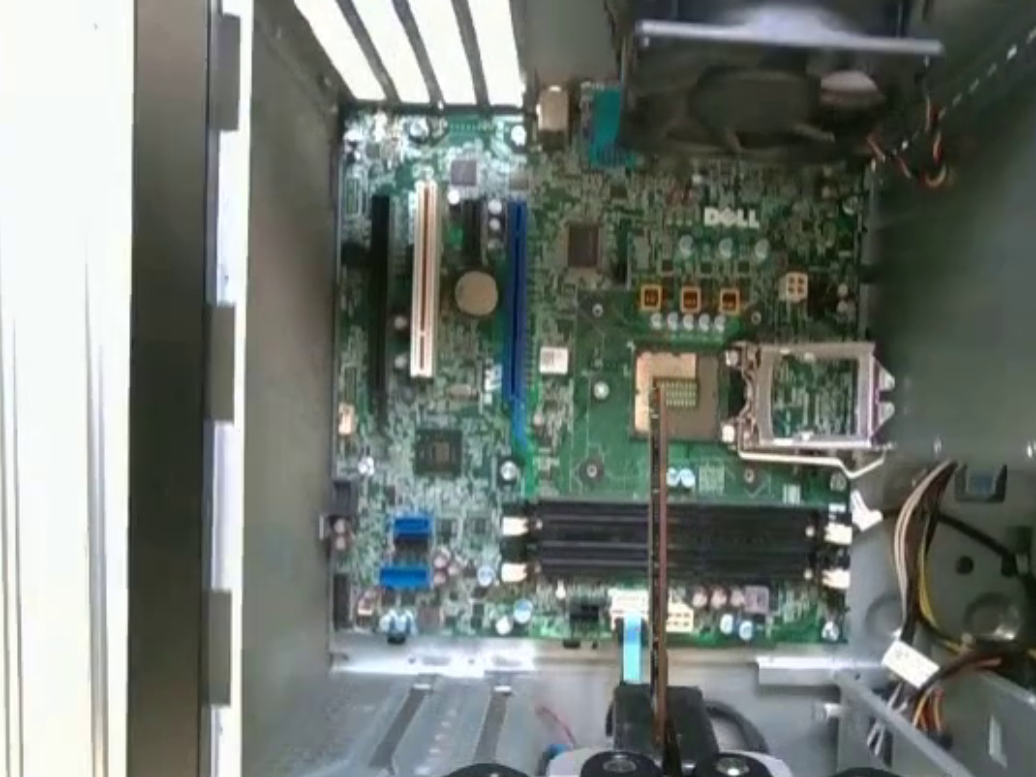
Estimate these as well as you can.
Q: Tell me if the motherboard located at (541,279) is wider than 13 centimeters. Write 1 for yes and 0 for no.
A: 1
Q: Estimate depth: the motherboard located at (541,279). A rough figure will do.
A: 36 centimeters
